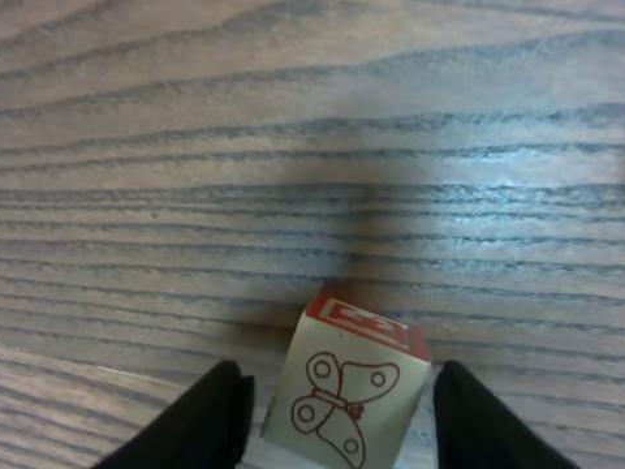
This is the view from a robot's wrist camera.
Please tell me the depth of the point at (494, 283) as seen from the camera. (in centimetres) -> 11.3 cm.
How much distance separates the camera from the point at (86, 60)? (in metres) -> The point at (86, 60) sits about 0.132 m away.
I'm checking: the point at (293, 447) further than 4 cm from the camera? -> yes
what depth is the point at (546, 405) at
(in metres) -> Its depth is about 0.111 m.
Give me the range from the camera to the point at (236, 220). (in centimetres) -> Estimated at 12.5 cm.
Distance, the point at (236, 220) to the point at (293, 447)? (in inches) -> Roughly 2.5 in in a straight line.
